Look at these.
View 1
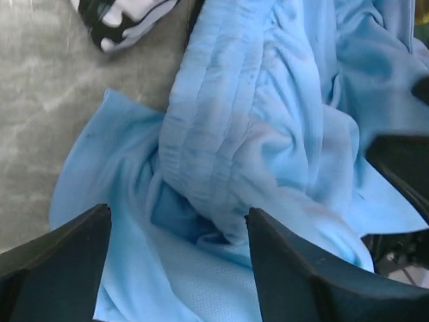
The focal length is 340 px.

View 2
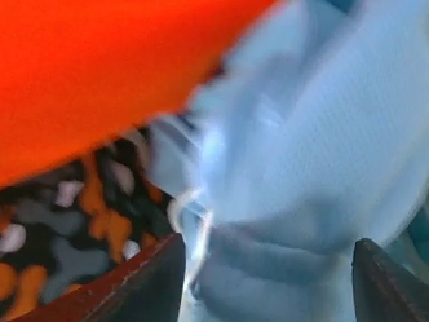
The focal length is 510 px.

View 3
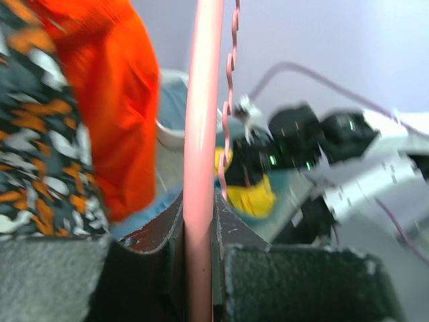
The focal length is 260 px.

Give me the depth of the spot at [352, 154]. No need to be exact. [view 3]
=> 41 centimetres
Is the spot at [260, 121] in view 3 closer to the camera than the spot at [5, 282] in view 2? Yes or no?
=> no
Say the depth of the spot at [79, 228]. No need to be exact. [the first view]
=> 11 centimetres
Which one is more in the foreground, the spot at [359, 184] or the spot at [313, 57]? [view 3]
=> the spot at [359, 184]
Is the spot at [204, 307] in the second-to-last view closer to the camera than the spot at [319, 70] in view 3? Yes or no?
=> yes
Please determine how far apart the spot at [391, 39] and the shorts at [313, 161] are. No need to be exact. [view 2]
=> 4 centimetres
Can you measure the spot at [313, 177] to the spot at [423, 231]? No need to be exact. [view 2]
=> 10 centimetres
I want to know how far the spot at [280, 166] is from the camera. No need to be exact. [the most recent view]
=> 46 centimetres
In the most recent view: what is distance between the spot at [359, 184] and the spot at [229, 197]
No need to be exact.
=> 30 centimetres
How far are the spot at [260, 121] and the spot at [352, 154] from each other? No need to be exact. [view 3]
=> 17 centimetres
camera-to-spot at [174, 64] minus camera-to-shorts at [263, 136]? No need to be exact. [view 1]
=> 5 centimetres
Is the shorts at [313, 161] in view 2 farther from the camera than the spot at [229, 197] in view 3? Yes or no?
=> no
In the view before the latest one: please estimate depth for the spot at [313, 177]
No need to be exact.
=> 15 centimetres
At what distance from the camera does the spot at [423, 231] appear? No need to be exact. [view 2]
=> 22 centimetres
